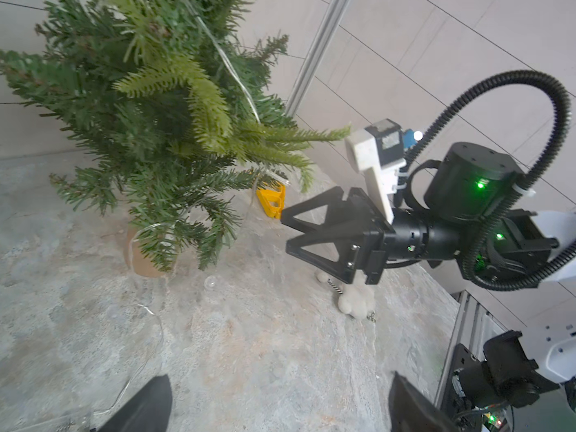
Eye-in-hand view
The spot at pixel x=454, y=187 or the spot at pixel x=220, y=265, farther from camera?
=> spot at pixel x=220, y=265
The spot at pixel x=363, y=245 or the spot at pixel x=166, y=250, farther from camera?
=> spot at pixel x=363, y=245
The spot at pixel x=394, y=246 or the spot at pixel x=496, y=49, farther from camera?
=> spot at pixel x=496, y=49
